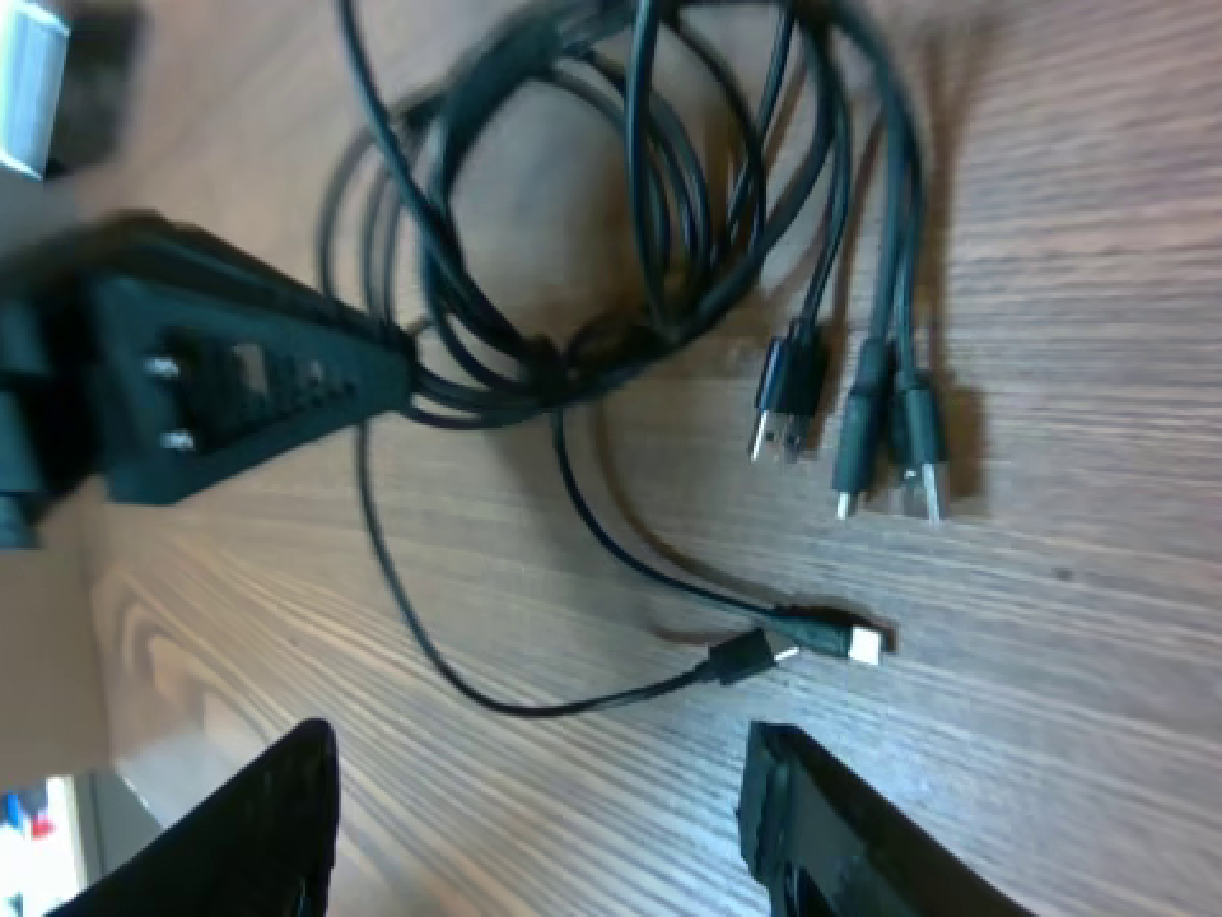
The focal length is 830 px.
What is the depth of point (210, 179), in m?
0.466
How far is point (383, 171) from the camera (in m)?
0.330
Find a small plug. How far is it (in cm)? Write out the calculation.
Position in the image: (798, 357)
Edge pixels: (774, 447), (807, 324)
Size in pixels = √((807 - 774)² + (447 - 324)²) = 127 px
Physical size ≈ 3.2 cm
Depth = focal length × physical size / size in pixels = 830 × 3.2 / 127 = 20.9 cm
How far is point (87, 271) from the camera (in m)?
0.195
